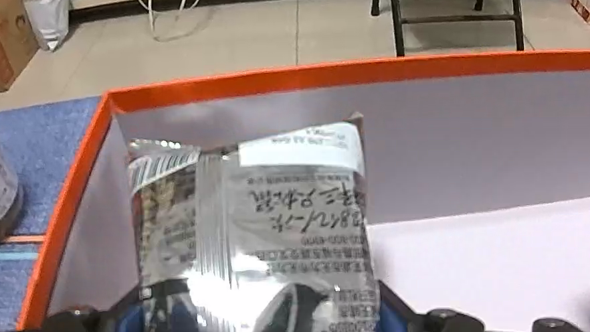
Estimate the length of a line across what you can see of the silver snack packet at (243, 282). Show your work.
Physical span: about 6.0 cm
Endpoints: (140, 293), (372, 269)
Span in pixels = sqrt((372 - 140)^2 + (293 - 269)^2) = 233 px
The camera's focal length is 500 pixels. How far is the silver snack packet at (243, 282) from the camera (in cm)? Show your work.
Distance = focal length * physical span / span in pixels = 500 * 6.0 / 233 = 12.9 cm
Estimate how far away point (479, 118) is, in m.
0.214
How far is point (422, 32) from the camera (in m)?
1.210
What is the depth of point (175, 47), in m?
1.287
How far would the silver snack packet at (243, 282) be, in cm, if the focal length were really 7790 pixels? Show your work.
Distance = focal length * physical span / span in pixels = 7790 * 6.0 / 233 = 200.6 cm
